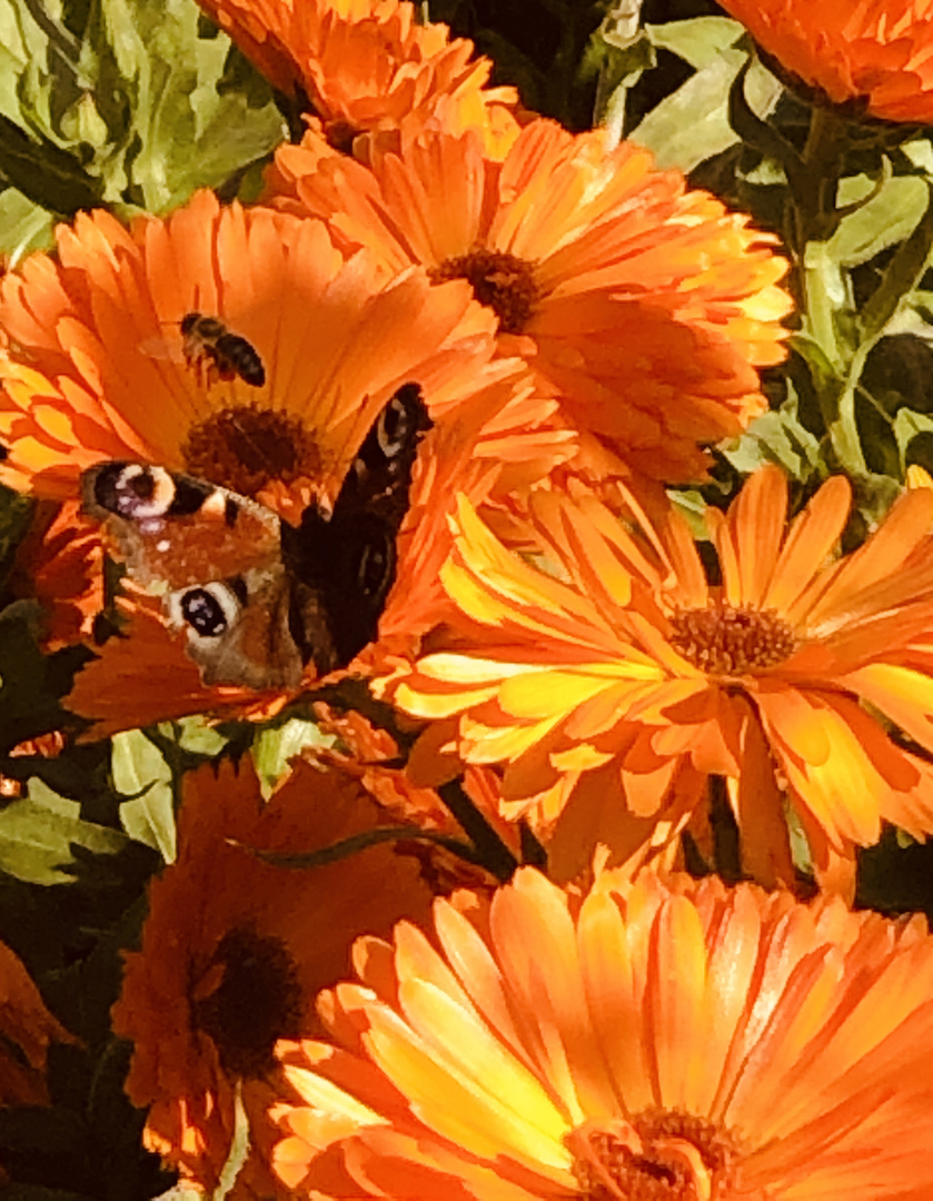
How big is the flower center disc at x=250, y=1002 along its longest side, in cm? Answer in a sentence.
Lengthwise, the flower center disc at x=250, y=1002 comes in at around 1.9 centimeters.
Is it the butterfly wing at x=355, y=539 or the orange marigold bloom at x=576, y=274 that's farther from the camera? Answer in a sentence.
In this photo, of the butterfly wing at x=355, y=539 and the orange marigold bloom at x=576, y=274, the more distant one is the orange marigold bloom.
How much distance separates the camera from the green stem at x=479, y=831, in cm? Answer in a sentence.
Seen from the camera, the green stem at x=479, y=831 lies at a depth of 35.7 centimeters.
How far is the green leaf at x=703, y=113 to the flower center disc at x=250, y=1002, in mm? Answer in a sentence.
The flower center disc at x=250, y=1002 lies at a distance from the green leaf at x=703, y=113 of about 232 millimeters.
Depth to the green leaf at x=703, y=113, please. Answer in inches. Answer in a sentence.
The estimated depth of the green leaf at x=703, y=113 from the camera is 21.6 inches.
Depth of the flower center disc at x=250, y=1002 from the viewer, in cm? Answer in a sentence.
The z-distance from the camera to the flower center disc at x=250, y=1002 is 37.8 centimeters.
